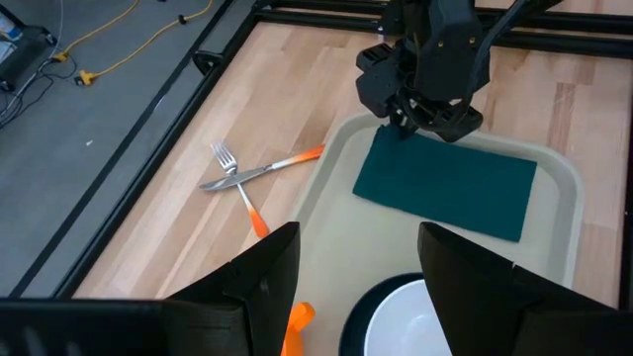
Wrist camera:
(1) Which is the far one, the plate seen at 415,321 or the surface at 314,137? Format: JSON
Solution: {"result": "surface at 314,137"}
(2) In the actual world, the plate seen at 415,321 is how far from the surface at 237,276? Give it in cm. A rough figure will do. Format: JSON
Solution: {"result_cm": 36}
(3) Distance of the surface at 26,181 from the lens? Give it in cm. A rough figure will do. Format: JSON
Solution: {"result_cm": 204}
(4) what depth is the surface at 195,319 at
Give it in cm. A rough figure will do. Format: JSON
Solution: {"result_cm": 4}
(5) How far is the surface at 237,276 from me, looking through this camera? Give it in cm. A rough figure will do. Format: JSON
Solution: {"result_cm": 7}
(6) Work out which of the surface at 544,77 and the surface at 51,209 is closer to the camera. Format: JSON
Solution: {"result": "surface at 544,77"}
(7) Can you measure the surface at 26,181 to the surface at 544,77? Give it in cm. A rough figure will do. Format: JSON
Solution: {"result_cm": 272}
